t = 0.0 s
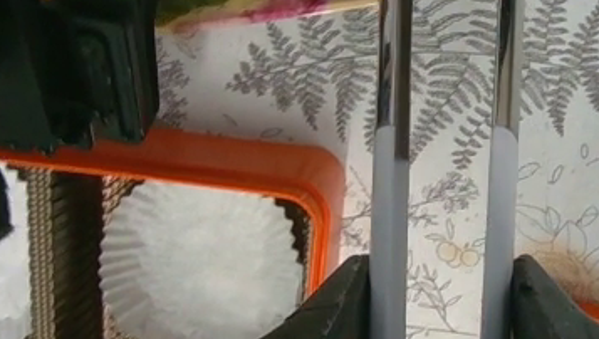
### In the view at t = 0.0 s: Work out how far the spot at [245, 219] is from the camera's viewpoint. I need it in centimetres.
31.5 cm

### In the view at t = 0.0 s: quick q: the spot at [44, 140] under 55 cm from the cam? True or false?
true

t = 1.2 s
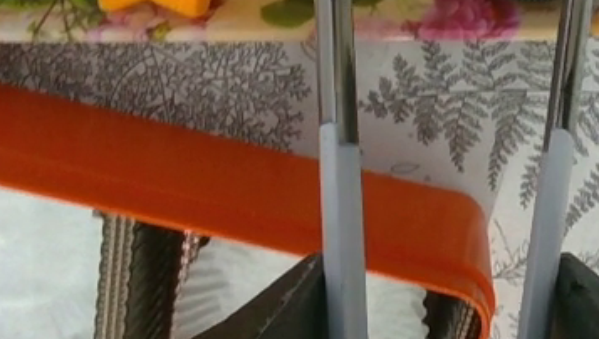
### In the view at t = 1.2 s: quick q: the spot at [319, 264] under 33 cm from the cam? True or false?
true

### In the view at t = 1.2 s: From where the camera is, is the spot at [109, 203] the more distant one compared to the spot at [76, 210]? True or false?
false

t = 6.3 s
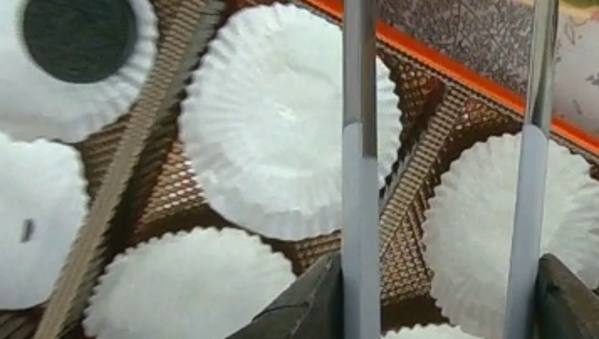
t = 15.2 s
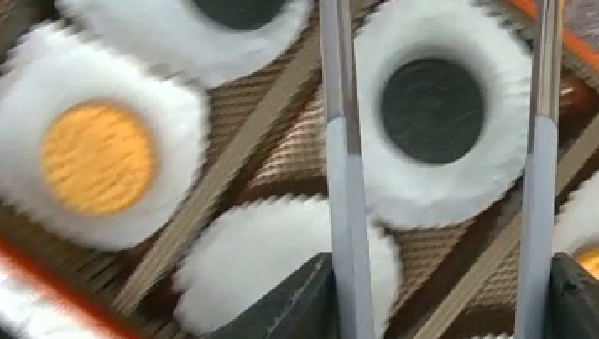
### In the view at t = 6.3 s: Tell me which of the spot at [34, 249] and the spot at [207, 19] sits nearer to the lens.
the spot at [207, 19]

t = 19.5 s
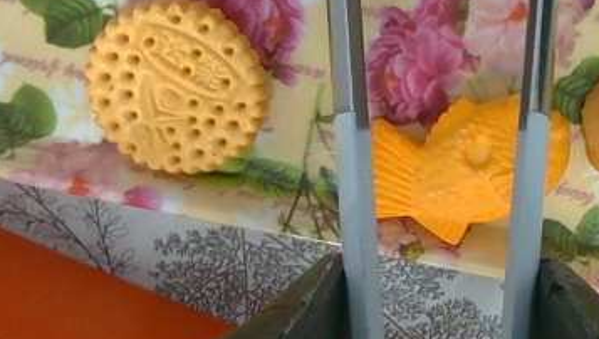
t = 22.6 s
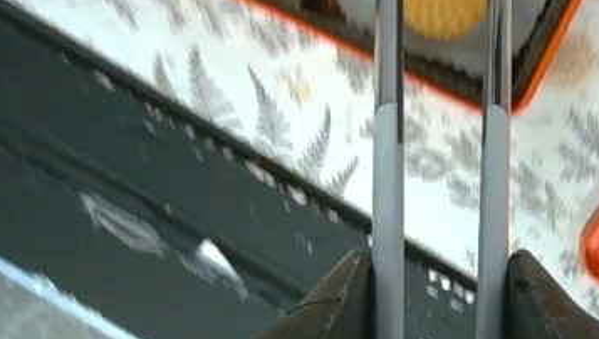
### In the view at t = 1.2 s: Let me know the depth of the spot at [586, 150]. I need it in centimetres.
22.7 cm

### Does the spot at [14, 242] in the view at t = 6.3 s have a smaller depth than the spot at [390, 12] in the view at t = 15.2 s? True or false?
false

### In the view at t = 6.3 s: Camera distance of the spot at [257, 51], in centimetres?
32.3 cm

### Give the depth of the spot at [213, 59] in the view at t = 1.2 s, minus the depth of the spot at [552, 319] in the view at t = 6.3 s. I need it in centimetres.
14.0 cm

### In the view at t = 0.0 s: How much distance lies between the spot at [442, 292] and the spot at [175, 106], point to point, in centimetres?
14.1 cm

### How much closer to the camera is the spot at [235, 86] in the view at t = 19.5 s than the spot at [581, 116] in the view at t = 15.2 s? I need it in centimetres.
7.7 cm

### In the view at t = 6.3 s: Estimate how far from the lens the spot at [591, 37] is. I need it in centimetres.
30.7 cm

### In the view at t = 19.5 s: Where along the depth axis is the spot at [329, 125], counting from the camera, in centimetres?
21.3 cm

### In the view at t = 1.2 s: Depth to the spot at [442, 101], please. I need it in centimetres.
23.1 cm

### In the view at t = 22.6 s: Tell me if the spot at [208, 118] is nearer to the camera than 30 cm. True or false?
false

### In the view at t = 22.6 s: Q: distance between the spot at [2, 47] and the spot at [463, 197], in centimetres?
24.7 cm

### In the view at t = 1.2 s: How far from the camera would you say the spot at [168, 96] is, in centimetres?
24.9 cm

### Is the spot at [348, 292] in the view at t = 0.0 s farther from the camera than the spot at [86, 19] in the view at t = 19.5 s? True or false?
false

